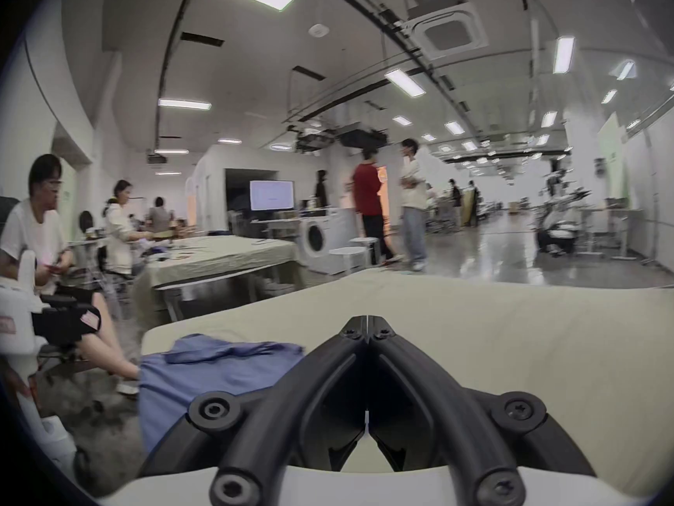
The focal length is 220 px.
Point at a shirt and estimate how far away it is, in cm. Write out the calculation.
Position in the image: (367, 184)
Endpoints: (367, 163), (367, 215)
Span in the image = 215 - 163 = 52 px
Actual span ≈ 70.6 cm
Depth = focal length × actual span / span in the image = 220 × 70.6 / 52 = 298.7 cm
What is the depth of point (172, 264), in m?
1.012
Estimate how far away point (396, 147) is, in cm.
740.9
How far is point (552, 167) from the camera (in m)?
2.826
